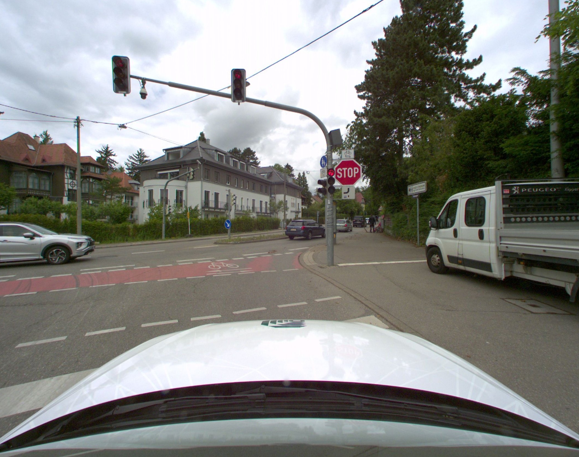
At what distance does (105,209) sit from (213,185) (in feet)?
44.2

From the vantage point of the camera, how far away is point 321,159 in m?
9.39

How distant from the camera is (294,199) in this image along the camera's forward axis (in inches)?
2580

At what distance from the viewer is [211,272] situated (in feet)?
25.7

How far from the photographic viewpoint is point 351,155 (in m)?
8.92

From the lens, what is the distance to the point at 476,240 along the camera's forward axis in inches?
232

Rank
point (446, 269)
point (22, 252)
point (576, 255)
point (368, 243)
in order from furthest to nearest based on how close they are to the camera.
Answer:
point (368, 243)
point (22, 252)
point (446, 269)
point (576, 255)

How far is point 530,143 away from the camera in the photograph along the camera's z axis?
7716 millimetres

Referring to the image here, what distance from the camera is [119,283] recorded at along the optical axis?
21.0ft

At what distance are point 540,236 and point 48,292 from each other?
9.32 meters

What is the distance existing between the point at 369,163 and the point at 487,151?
11.3m

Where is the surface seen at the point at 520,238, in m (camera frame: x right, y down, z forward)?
(3.93, 0.15, 4.73)

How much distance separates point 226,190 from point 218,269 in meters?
33.4

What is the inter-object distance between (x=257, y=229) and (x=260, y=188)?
17098 millimetres

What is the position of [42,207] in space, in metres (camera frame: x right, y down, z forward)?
(-28.73, -2.41, 29.70)

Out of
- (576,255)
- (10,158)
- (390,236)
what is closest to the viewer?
(576,255)

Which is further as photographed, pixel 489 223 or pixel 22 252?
pixel 22 252

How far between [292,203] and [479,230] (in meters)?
59.0

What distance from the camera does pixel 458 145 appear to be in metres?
9.90

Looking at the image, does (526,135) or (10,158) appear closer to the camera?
(526,135)

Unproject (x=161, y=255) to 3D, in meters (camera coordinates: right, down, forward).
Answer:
(-5.77, 1.19, 11.83)

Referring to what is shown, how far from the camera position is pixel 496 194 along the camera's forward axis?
5.21m

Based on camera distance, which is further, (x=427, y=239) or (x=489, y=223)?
(x=427, y=239)
